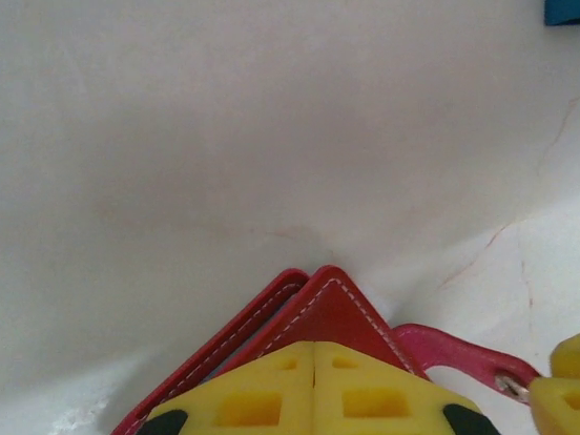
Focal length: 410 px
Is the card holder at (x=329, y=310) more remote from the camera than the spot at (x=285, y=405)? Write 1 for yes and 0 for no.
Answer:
1
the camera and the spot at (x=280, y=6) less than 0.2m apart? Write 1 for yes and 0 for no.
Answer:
1
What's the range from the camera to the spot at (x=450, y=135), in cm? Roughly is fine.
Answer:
13cm
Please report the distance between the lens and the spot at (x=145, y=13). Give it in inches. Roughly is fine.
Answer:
4in
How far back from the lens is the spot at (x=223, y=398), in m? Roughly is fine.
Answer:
0.07m
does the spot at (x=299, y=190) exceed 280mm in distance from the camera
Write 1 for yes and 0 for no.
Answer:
0
